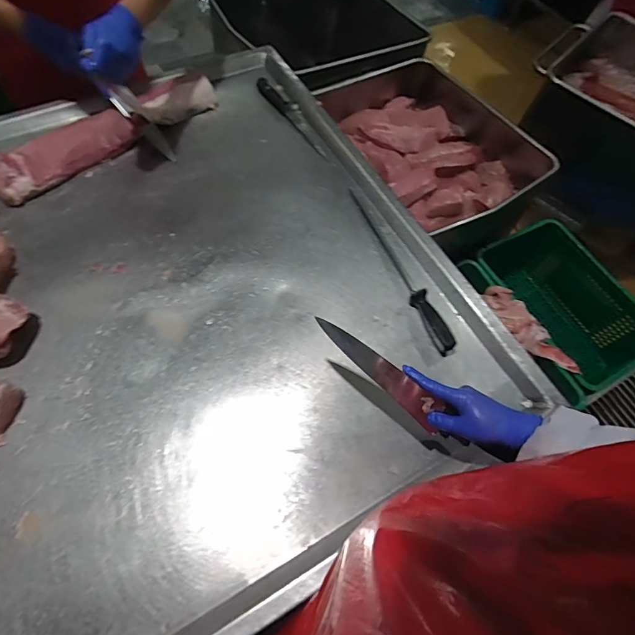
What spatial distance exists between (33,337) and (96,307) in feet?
0.38

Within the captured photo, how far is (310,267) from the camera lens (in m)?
0.82

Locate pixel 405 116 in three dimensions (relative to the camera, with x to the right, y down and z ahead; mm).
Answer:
(322, -737, 1455)

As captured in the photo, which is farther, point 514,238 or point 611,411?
point 611,411

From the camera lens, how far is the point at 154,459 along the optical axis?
2.109ft

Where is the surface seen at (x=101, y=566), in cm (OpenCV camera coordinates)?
(-30.4, 35.1, 57.7)

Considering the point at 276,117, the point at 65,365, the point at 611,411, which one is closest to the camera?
the point at 65,365

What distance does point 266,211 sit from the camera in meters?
0.87

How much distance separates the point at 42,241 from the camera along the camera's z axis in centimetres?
82.3

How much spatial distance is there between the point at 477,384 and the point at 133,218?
764 millimetres

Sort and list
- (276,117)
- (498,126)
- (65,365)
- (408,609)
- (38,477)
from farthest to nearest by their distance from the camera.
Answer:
(498,126)
(276,117)
(65,365)
(38,477)
(408,609)

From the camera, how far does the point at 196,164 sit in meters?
0.93

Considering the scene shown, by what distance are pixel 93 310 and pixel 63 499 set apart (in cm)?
32.2

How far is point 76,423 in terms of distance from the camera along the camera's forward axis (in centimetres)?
66.4

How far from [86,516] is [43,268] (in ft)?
1.57

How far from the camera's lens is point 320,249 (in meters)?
0.84

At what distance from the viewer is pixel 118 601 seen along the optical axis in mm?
560

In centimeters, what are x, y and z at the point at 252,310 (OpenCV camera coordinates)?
(-12.4, -1.5, 76.8)

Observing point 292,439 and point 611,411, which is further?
point 611,411

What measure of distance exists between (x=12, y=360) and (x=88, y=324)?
133mm

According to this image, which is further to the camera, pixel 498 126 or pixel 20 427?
pixel 498 126

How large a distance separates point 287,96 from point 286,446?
87.8cm

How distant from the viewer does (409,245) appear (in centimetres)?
84.8
